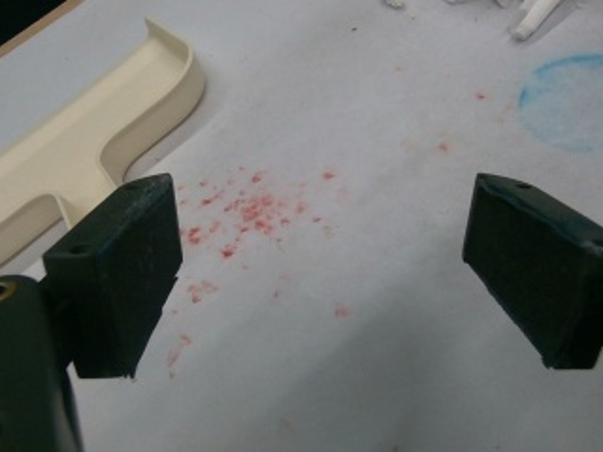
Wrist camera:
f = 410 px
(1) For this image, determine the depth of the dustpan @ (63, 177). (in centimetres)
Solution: 22.1 centimetres
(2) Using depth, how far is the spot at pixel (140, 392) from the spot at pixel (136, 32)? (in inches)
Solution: 10.1 inches
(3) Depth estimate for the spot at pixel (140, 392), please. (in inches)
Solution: 5.5 inches
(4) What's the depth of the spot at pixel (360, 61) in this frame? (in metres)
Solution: 0.199 metres
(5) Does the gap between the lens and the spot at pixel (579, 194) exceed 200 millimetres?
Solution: no
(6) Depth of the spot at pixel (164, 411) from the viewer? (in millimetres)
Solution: 134 millimetres
